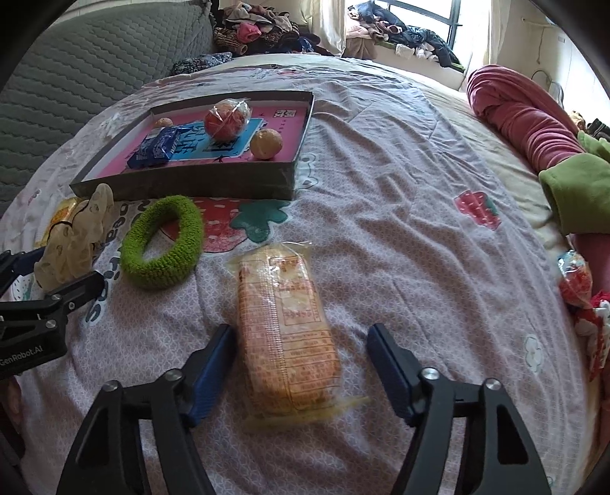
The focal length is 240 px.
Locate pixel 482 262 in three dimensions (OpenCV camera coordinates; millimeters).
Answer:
(146, -3, 149)

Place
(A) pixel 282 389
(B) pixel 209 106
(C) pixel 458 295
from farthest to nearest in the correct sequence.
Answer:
(B) pixel 209 106
(C) pixel 458 295
(A) pixel 282 389

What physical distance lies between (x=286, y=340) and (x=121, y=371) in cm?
10.2

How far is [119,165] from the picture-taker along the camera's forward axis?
23.3 centimetres

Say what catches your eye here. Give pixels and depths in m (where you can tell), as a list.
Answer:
- bed [400,213]: 0.175 m
- red blanket [522,126]
- green cloth [580,190]
- orange cracker packet [286,328]: 0.091 m

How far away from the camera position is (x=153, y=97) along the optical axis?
0.414 metres

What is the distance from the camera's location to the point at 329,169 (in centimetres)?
21.3

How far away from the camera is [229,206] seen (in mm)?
181

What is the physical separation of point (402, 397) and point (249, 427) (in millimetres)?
68

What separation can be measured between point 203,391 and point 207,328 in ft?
0.164

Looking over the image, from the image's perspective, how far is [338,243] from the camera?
0.156 meters

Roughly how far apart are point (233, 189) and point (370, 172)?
0.431 ft

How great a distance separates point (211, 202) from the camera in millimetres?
185

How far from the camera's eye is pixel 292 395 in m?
0.078

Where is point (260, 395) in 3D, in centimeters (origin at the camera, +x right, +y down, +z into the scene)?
(-1.6, 5.0, 7.9)

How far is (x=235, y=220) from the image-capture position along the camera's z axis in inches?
6.68

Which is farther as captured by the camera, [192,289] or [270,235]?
[270,235]

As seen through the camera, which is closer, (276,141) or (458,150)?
(276,141)
